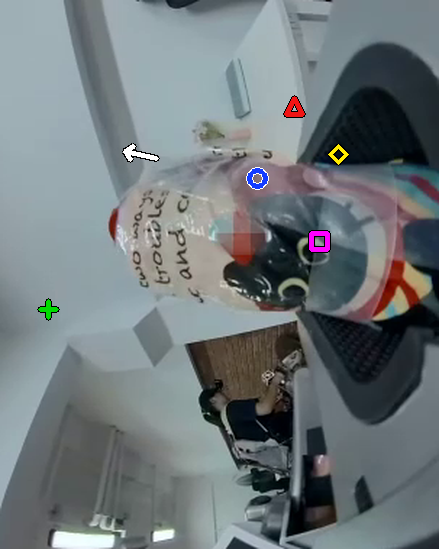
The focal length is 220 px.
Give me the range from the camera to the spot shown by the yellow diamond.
6.5 cm

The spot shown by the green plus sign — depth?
126.8 cm

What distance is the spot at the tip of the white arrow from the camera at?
96.2 cm

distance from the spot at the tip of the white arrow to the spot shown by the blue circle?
119.3 cm

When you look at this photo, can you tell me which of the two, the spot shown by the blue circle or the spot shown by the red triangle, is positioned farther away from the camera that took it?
The spot shown by the red triangle

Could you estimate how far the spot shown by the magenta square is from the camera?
6.4 cm

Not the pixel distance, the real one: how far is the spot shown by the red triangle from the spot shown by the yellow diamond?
64.8 cm

